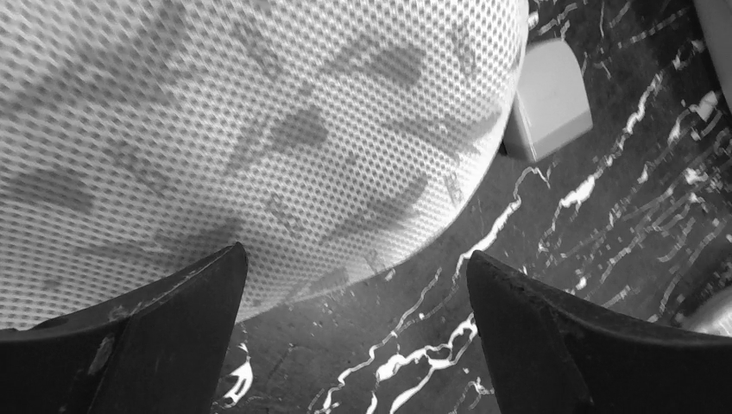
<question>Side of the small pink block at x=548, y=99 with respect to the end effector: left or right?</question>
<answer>Right</answer>
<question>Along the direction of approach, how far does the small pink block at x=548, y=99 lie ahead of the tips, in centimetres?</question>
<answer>Approx. 7.9 cm</answer>
